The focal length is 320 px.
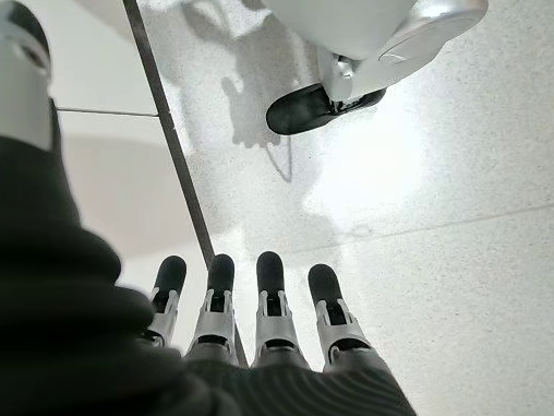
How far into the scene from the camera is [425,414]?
2.187 ft

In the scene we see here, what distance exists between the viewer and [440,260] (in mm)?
603

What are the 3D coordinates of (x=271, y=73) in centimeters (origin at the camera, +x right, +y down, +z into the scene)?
(-1.2, -22.3, 55.7)

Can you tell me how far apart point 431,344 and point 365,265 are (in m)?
0.19

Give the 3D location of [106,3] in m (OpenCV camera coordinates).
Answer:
(-0.223, -0.268, 0.410)

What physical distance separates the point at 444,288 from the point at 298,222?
276mm

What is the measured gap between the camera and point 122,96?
40.5cm

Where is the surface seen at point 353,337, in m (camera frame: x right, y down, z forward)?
(0.022, 0.037, 0.095)

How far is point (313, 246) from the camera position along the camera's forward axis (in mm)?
616

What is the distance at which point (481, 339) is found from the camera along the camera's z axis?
0.62 meters

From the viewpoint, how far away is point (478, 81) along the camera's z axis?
54.3 cm

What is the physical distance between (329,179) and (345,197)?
40 millimetres

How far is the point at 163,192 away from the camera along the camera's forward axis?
45.1 centimetres

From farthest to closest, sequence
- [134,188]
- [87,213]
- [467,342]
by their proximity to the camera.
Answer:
[467,342], [134,188], [87,213]

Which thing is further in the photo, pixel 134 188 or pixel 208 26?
pixel 208 26

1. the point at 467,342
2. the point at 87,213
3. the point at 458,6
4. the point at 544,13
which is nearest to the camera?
the point at 458,6

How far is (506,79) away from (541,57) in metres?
0.05

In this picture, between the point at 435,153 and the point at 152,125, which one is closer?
the point at 152,125

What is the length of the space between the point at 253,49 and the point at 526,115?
42.5cm

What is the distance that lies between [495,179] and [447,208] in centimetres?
7.8

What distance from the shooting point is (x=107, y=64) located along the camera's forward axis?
38.6 cm

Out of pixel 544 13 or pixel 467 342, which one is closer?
pixel 544 13

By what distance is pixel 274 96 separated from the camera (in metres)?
0.57
